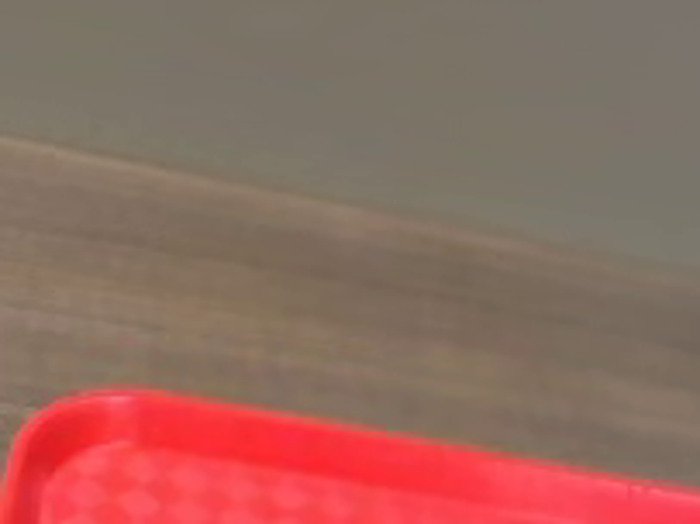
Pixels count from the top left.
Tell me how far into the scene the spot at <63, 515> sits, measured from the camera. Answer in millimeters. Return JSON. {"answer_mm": 346}
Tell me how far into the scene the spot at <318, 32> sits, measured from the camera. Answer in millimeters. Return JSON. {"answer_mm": 594}
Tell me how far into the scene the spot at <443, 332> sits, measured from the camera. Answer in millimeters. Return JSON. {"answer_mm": 534}
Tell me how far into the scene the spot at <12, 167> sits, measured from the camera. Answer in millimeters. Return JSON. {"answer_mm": 564}
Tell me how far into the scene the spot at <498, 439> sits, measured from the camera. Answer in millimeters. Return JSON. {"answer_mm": 465}
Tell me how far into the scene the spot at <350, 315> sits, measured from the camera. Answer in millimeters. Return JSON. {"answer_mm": 523}
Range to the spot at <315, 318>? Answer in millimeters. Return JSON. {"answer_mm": 510}
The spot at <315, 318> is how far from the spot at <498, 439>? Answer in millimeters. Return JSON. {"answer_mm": 99}
